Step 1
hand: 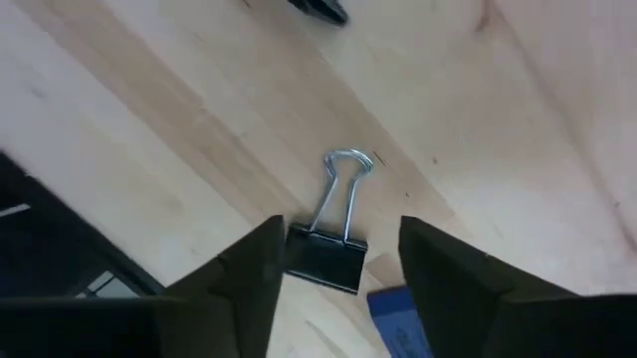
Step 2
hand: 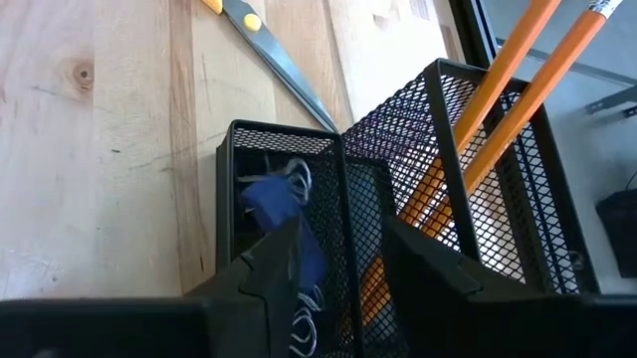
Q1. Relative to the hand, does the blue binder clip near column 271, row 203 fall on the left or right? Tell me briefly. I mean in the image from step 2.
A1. I'd say left.

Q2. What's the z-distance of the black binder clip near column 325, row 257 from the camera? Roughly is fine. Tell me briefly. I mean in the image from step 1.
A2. 0.13 m from the camera.

